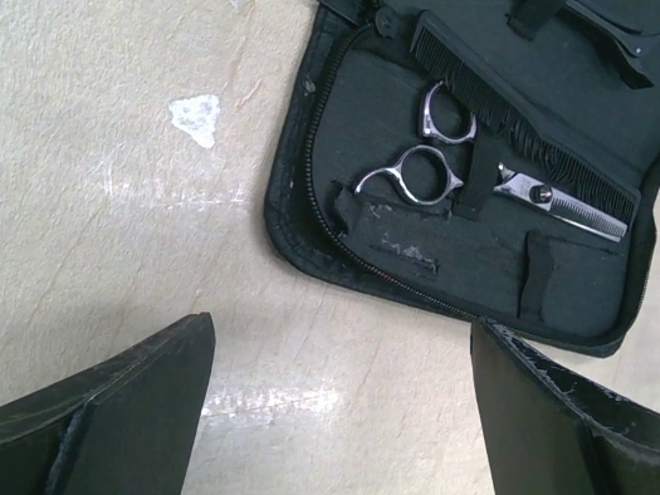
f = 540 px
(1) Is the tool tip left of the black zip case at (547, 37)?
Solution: Yes
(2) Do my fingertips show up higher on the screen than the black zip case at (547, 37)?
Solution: No
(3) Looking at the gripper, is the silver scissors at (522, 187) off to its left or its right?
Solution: right
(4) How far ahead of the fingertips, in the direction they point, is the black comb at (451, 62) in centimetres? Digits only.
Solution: 11.4
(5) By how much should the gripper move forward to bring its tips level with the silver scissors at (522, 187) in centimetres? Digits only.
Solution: 9.8
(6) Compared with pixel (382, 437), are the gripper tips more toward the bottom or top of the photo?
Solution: Top
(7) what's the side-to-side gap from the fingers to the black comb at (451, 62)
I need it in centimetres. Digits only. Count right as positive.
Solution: +4.1
